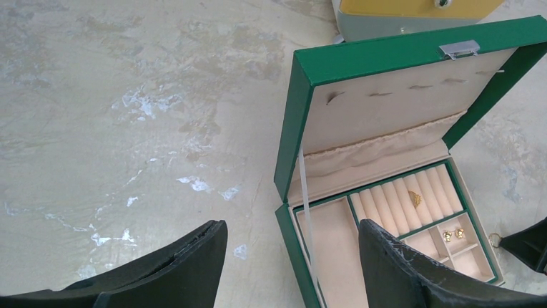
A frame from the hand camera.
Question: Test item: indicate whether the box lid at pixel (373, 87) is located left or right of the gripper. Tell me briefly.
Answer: From what I can see, right.

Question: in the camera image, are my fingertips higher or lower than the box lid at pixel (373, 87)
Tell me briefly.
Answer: The fingertips are lower in the camera image.

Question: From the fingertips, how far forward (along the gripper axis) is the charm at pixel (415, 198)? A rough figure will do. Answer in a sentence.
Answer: The charm at pixel (415, 198) is 142 mm ahead.

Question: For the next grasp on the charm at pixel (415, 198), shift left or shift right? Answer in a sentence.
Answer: Pretty sure it's right.

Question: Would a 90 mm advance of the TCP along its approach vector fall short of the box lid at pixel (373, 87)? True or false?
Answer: True

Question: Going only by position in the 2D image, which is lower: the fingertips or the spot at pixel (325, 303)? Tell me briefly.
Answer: In the 2D image, the spot at pixel (325, 303) appears lower than the fingertips.

